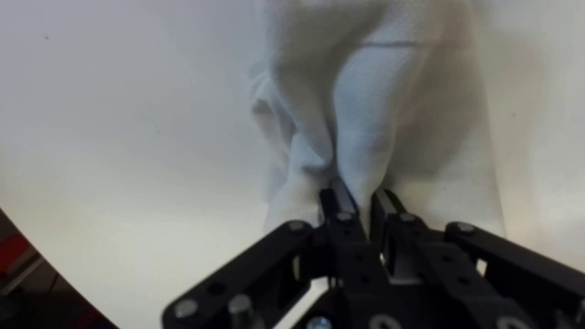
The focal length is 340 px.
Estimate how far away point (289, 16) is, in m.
0.14
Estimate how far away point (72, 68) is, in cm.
17.9
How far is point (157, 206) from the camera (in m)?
0.21
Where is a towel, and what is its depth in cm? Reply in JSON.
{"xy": [342, 112], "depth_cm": 15.5}
